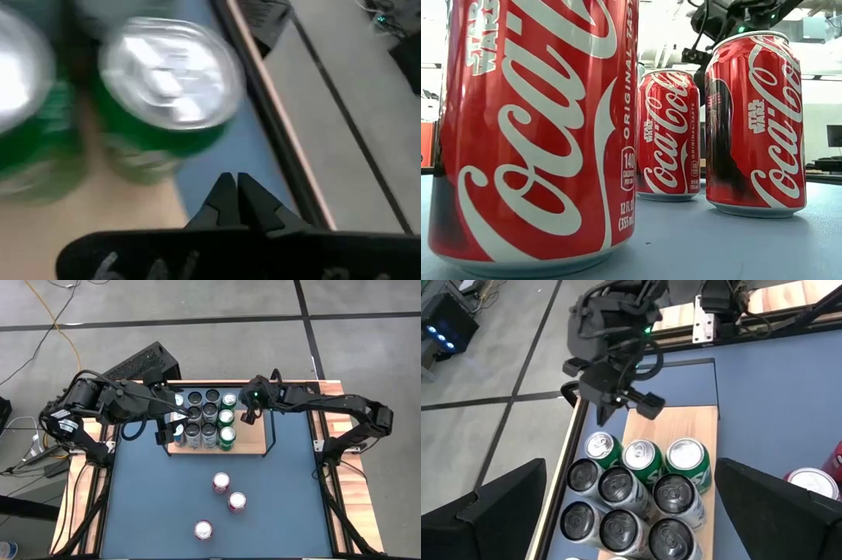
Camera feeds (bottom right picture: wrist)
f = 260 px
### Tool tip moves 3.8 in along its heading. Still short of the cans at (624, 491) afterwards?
yep

